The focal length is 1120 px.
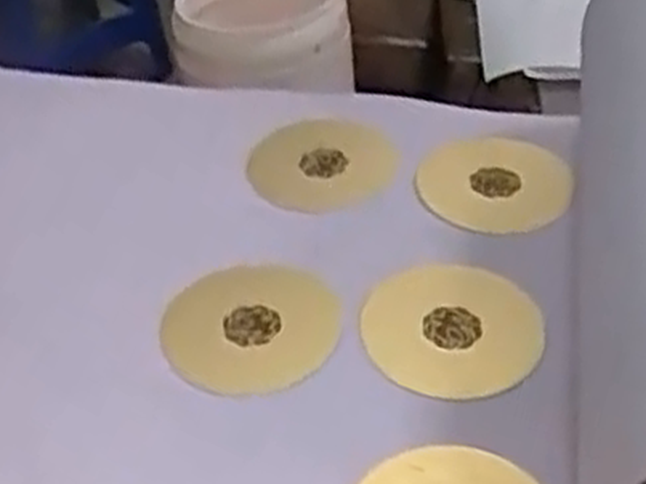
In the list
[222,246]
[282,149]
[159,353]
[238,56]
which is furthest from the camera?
[238,56]

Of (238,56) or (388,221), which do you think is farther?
(238,56)

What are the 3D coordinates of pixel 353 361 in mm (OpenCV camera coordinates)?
(10, 39, 365)

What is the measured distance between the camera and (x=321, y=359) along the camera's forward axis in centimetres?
36.1

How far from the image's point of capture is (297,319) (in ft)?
1.237

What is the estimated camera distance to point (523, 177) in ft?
1.468

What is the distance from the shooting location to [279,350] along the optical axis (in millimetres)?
369

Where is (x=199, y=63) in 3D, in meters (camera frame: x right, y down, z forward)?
(-0.066, -0.095, 0.594)

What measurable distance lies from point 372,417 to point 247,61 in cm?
28.7

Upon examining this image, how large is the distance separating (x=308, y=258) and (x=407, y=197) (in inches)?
1.96

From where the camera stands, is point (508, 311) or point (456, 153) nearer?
point (508, 311)

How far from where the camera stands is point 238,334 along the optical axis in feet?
1.233

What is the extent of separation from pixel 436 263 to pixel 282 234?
0.190 feet

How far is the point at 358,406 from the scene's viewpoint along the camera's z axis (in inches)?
13.80

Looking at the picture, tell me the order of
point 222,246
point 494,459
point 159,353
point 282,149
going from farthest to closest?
point 282,149 → point 222,246 → point 159,353 → point 494,459

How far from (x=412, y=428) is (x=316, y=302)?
6.2 cm

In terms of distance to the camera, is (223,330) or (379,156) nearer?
(223,330)

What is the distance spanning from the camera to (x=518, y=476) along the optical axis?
32.5 centimetres

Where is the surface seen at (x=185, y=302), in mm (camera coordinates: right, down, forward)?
(-48, 21, 387)

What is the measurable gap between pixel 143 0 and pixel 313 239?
1.869 m

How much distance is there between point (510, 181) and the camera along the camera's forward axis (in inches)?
17.35

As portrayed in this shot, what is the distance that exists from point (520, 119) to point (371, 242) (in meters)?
0.105

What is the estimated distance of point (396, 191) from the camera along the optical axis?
0.431 metres
